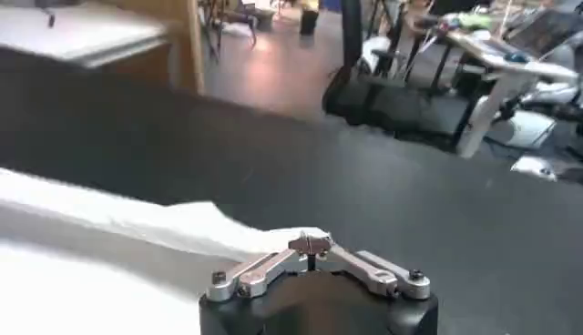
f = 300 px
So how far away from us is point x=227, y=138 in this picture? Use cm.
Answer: 49 cm.
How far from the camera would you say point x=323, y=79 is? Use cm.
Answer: 334 cm.
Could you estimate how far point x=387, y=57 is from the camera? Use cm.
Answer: 169 cm.
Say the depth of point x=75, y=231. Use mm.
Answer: 301 mm.
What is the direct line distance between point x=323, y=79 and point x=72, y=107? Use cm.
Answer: 306 cm.
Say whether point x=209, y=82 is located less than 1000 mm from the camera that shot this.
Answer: No.
